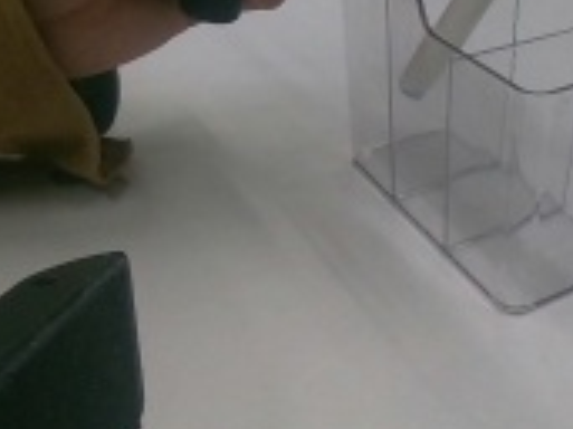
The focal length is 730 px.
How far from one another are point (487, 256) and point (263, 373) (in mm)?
86

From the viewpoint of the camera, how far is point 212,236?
30.4 centimetres

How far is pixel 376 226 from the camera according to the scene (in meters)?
0.299

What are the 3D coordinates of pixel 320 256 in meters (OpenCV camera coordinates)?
(0.014, 0.017, 0.287)

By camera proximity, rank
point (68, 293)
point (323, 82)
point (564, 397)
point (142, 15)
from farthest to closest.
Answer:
point (323, 82) > point (142, 15) > point (564, 397) > point (68, 293)

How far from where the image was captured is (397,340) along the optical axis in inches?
9.65

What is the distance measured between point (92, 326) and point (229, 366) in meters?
0.166

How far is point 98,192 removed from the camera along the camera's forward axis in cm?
33.7

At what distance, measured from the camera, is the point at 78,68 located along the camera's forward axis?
31.1 cm

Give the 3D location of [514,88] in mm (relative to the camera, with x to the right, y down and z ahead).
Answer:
(65, -36, 202)

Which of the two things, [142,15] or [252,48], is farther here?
[252,48]

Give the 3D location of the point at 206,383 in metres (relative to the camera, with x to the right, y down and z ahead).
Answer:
(-0.025, 0.054, 0.237)

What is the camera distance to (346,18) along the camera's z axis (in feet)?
0.955

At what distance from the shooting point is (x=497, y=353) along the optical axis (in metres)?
0.235

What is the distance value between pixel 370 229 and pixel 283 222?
37mm

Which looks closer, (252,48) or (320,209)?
(320,209)

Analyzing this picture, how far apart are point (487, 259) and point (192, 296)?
0.108 meters

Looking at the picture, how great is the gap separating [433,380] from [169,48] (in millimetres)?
309

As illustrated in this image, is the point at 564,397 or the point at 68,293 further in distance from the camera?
the point at 564,397

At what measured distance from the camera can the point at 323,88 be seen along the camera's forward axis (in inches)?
16.10

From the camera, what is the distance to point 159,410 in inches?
9.04

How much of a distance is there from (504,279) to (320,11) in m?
0.318

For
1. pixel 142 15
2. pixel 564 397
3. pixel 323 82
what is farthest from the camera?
pixel 323 82
